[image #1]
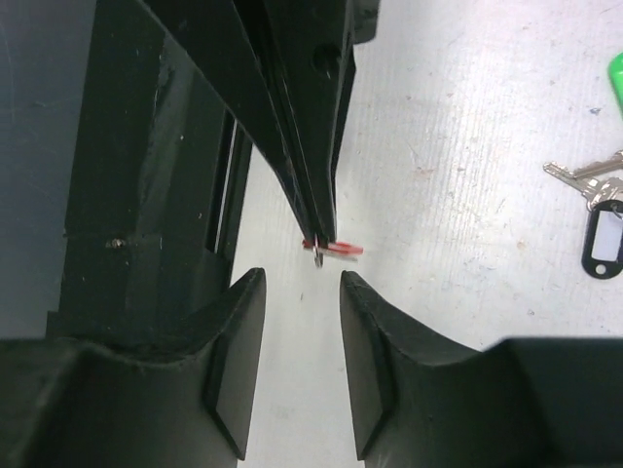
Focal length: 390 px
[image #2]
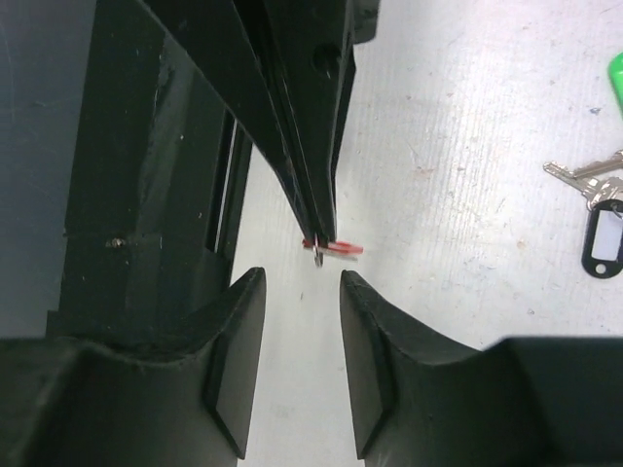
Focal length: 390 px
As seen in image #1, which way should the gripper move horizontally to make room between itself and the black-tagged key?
left

